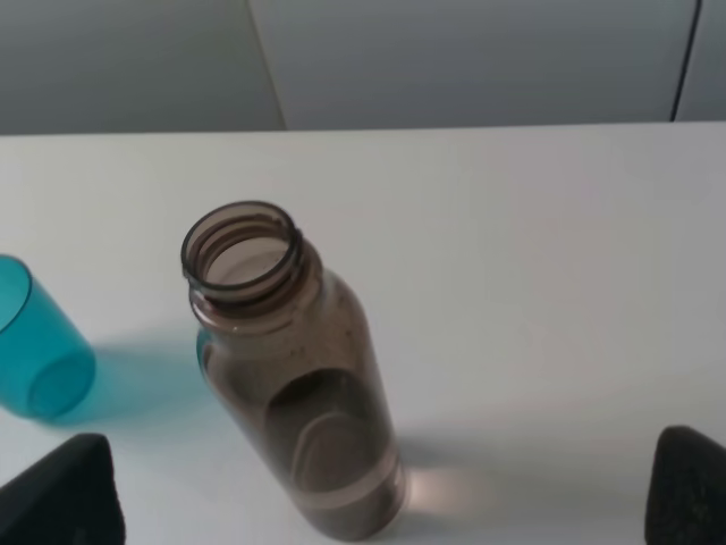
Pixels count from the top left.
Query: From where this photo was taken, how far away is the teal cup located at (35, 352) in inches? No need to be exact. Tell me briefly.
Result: 16 in or so.
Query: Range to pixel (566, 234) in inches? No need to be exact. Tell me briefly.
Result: About 18 in from the camera.
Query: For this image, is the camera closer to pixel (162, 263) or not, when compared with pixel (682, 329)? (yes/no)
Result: no
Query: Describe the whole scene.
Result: A translucent brown bottle without a lid stands on a white tabletop, with a translucent teal cup to its left. Two dark gripper fingers show at the lower corners, and grey panels run along the background behind the table.
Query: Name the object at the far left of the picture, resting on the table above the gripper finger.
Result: A teal cup
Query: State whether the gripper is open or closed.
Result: Open
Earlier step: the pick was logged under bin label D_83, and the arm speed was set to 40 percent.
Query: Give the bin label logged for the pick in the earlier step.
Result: D_83
